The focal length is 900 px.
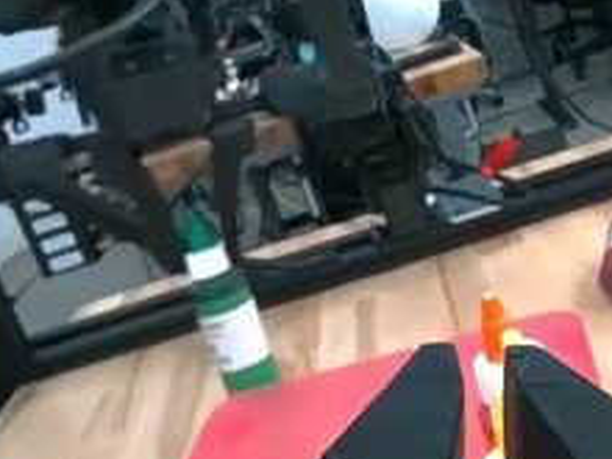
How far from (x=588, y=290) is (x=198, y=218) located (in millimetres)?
260

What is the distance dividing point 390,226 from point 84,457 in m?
0.308

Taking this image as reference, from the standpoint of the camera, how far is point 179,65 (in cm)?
48.2

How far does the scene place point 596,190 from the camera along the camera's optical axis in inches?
29.22

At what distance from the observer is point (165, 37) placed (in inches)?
19.71

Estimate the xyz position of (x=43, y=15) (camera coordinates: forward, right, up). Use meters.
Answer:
(0.460, -0.127, 0.105)

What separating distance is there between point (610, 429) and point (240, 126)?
1.500 ft

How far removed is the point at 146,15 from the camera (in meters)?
0.485

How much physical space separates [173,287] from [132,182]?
1.145ft

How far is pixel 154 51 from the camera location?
0.494m

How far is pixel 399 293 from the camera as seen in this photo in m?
0.707

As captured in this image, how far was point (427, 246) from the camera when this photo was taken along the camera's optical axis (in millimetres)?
758

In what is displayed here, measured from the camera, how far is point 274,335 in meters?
0.718

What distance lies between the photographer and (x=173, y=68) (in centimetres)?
48.3

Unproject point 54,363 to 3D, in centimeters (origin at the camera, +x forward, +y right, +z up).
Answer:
(81.3, -21.5, -11.6)

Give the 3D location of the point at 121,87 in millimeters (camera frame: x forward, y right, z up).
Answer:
(483, -94, 73)
